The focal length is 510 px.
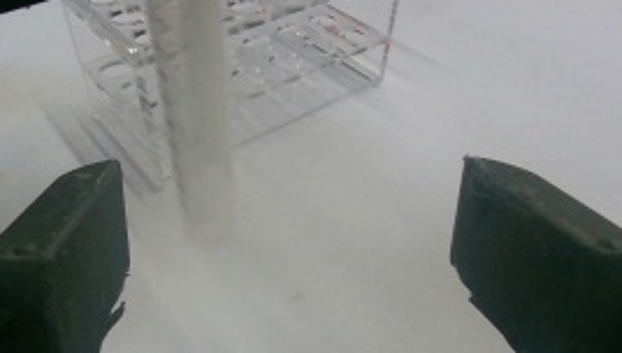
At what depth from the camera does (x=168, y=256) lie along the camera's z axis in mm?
211

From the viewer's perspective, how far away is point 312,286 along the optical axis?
205 mm

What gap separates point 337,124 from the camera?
285 millimetres

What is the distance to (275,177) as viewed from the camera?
0.250 meters

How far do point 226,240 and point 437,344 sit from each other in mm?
95

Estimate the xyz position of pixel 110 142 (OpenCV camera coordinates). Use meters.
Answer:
(-0.109, -0.018, 0.265)

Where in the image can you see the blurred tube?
(186, 94)

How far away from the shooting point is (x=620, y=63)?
0.344 meters

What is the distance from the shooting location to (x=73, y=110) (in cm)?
28.5

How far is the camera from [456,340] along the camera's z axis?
0.628 ft

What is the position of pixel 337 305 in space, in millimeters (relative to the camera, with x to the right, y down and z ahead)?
(10, 51, 199)

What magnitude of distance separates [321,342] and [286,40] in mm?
174

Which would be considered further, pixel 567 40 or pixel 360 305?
pixel 567 40

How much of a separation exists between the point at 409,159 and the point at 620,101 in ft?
0.459

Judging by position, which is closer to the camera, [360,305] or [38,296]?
[38,296]

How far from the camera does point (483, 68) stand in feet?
1.099

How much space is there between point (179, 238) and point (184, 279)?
0.023 meters

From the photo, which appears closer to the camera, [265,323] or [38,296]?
[38,296]
